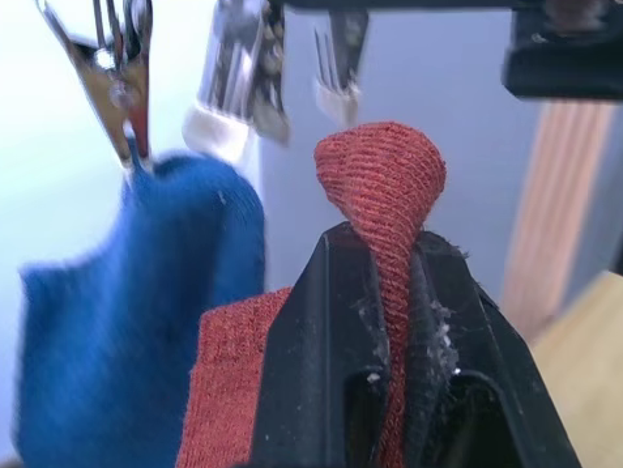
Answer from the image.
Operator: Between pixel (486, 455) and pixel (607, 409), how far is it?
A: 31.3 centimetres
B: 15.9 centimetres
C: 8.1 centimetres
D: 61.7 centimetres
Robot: A
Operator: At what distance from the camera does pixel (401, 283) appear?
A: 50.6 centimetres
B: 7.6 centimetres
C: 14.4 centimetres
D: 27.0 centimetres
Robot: B
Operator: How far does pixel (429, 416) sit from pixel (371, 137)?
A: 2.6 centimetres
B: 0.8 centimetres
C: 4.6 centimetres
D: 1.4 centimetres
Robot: C
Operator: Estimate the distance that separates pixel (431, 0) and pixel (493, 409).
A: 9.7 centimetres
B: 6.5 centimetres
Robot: B
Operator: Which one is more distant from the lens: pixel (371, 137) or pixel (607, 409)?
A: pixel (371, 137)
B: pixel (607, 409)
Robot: B
